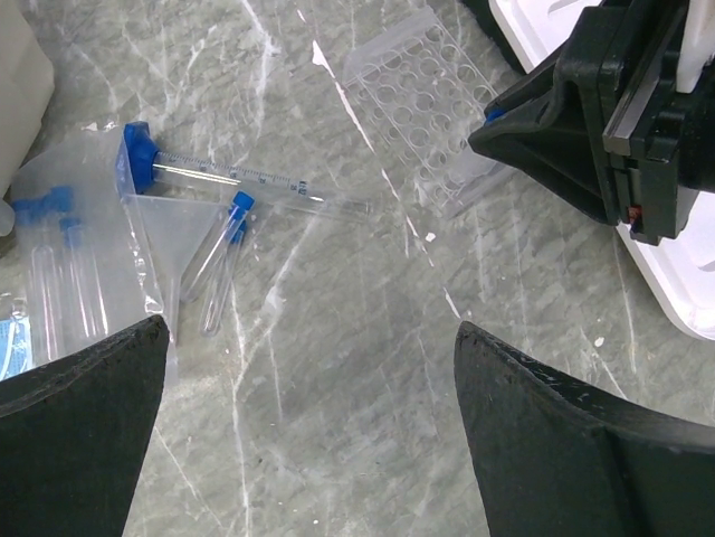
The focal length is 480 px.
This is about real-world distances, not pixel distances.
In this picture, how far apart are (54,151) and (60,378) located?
29.9 centimetres

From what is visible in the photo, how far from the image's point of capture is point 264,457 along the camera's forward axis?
1.034 feet

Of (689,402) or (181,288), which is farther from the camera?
(689,402)

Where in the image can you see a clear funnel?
[171,229]

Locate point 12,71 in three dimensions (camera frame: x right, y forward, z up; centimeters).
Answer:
(-21.2, 28.3, 12.2)

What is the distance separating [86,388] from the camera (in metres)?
0.094

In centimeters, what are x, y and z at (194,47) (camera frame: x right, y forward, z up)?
(-12.4, 36.0, 16.8)

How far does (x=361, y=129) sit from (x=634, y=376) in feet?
0.873

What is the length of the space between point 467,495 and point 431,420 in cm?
5.4

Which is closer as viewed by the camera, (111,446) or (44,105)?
(111,446)

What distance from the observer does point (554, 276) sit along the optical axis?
35.9 centimetres

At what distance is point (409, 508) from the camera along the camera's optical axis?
0.320 metres

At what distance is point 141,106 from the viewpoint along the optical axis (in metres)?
0.347

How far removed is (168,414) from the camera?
0.313 metres

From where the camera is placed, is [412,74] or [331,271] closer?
[331,271]

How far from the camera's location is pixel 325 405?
1.067 feet

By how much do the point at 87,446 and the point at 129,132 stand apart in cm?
24.8

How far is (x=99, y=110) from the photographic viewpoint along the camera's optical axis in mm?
343
